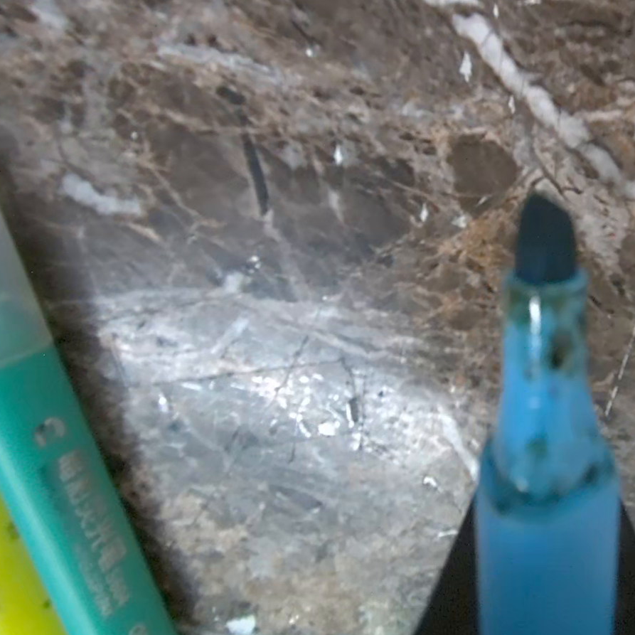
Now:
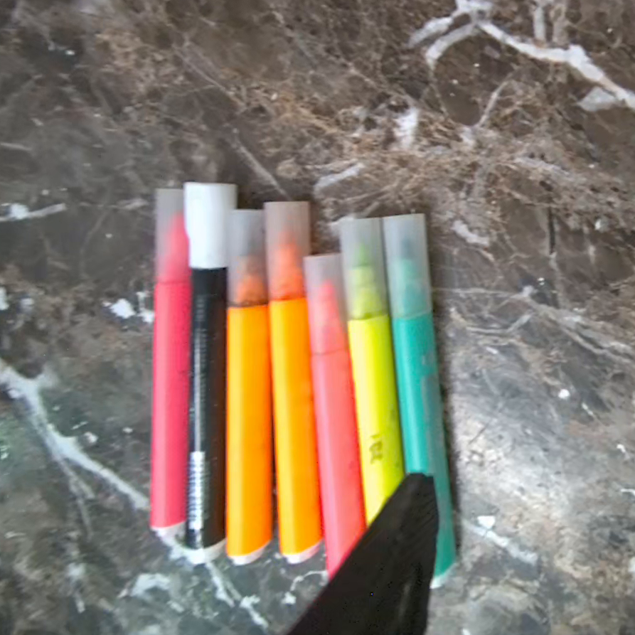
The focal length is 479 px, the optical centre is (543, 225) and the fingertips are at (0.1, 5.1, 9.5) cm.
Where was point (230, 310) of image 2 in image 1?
out of view
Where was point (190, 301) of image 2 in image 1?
out of view
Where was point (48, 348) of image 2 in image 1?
out of view
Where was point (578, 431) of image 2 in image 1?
[361, 474]
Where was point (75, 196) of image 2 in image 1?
out of view
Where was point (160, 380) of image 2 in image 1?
out of view
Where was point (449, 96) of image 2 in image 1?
out of view
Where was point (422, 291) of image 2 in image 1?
[17, 316]
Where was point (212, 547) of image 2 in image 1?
out of view
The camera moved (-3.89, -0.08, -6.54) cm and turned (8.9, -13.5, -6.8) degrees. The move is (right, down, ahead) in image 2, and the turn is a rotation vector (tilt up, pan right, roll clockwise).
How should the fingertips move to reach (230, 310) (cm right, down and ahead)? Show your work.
Same point in image 1: out of view, so can't triangulate
Depth ~ 18.9 cm
Right of the camera ~ -12.4 cm
Down from the camera ~ 3.2 cm
Offset = (right, down, depth) - fingertips = (-12.4, 3.2, 18.9) - (0.1, 5.1, 9.5) = (-12.5, -1.9, 9.4) cm
Between the fingers? no
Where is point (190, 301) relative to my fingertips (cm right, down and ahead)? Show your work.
Same point in image 1: out of view, so can't triangulate
Depth ~ 19.5 cm
Right of the camera ~ -14.4 cm
Down from the camera ~ 2.9 cm
Offset = (right, down, depth) - fingertips = (-14.4, 2.9, 19.5) - (0.1, 5.1, 9.5) = (-14.5, -2.2, 10.0) cm
Between the fingers? no
